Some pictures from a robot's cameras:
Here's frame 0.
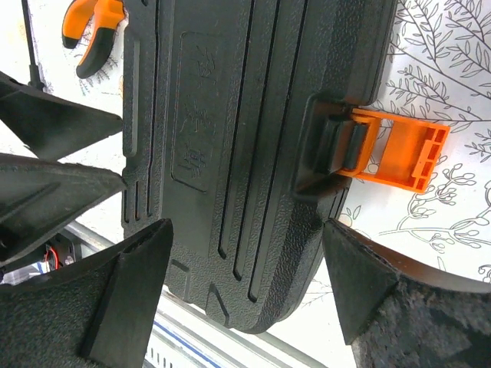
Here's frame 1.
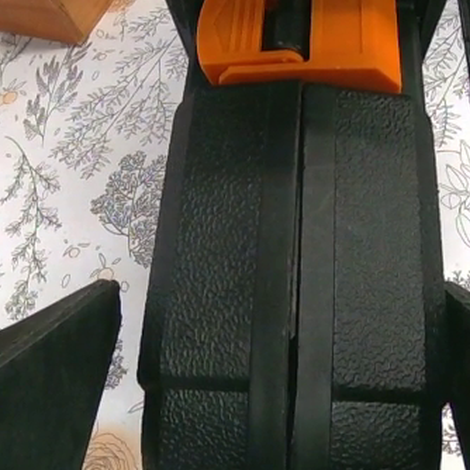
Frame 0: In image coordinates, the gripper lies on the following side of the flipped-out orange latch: left.
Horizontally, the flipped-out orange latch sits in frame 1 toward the right.
